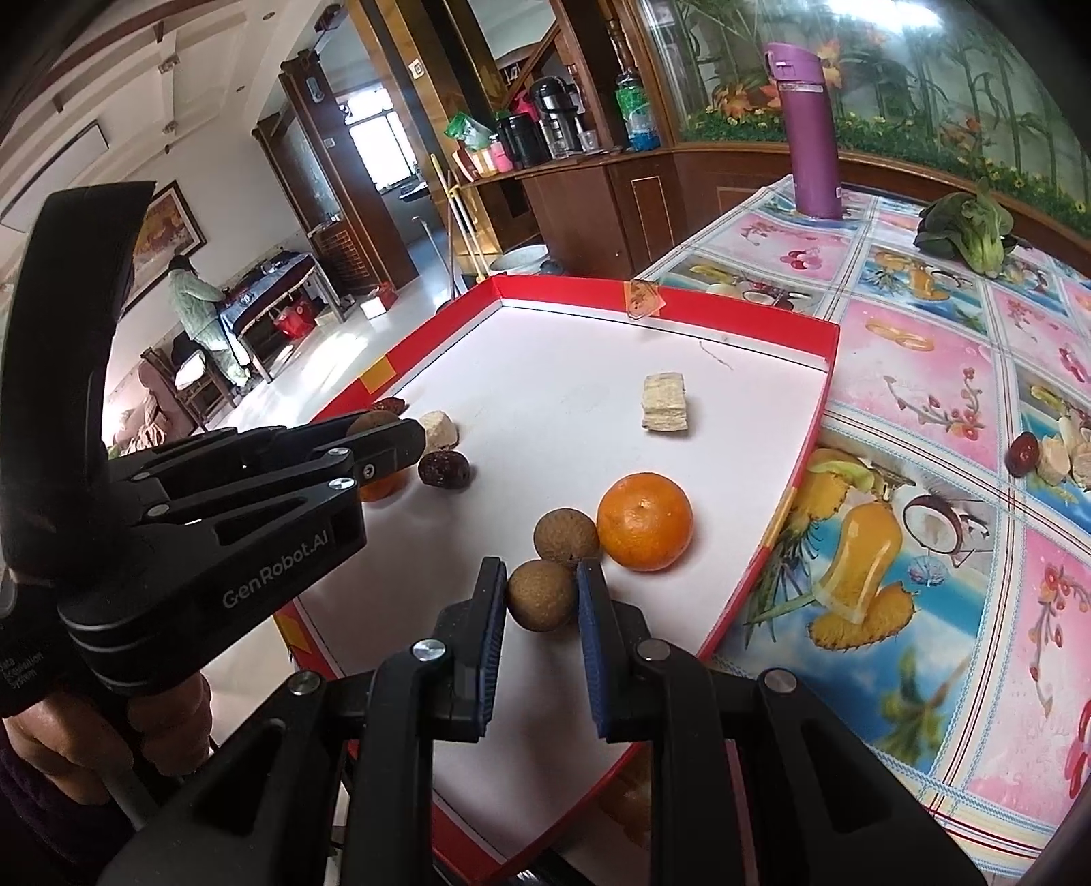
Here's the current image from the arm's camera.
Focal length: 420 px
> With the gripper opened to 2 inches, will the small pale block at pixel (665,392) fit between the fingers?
Yes.
